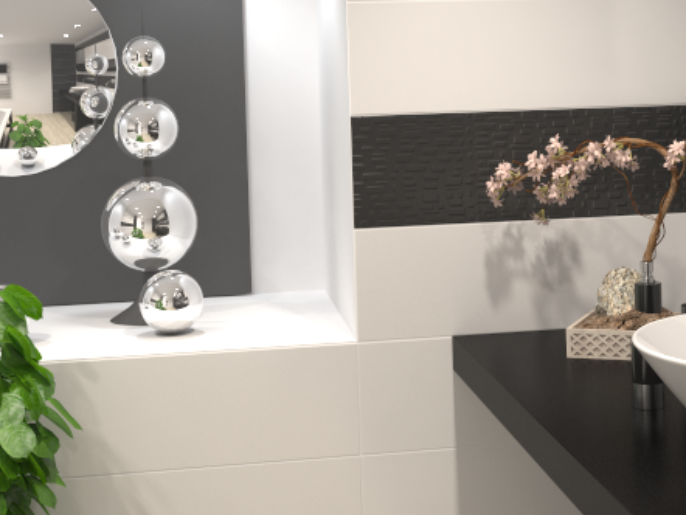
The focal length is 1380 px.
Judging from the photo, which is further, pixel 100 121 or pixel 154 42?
pixel 100 121

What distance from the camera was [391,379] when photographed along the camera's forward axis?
346cm

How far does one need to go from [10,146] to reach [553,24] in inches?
65.2

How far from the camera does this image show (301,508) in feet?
11.4

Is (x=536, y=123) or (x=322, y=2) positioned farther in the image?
(x=322, y=2)

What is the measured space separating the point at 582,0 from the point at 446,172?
1.83 feet

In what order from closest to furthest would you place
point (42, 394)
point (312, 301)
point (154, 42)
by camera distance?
point (42, 394), point (154, 42), point (312, 301)

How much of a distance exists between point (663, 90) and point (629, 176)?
0.77 feet

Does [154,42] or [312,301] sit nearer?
[154,42]

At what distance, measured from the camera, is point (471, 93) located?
3.39 m

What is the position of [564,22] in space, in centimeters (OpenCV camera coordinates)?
(56, -59, 339)

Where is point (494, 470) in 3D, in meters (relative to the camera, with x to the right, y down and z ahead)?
(0.38, 0.53, 3.52)

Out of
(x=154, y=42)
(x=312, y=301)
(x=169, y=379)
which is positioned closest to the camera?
(x=169, y=379)

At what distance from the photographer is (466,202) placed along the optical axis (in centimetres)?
343

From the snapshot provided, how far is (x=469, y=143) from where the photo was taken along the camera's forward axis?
3.41m

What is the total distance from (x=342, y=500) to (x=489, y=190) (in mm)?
851

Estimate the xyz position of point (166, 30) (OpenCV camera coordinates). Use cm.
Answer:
(-52, -68, 410)

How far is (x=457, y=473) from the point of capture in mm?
3511

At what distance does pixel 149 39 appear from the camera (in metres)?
3.77

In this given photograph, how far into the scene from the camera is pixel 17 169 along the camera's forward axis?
4099 mm

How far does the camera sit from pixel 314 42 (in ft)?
13.7

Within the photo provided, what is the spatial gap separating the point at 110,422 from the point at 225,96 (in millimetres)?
1164

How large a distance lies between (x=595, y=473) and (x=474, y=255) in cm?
124
